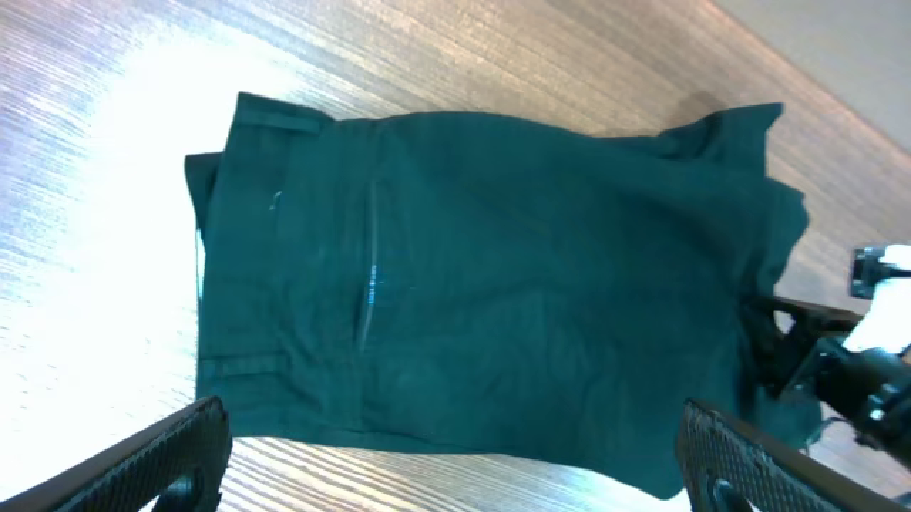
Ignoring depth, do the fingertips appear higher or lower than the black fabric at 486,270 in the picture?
lower
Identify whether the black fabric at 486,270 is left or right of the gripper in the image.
right
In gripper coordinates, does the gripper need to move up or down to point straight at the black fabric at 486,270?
down
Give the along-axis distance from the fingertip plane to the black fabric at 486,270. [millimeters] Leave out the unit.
244
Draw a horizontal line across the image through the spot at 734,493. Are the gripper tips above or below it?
above
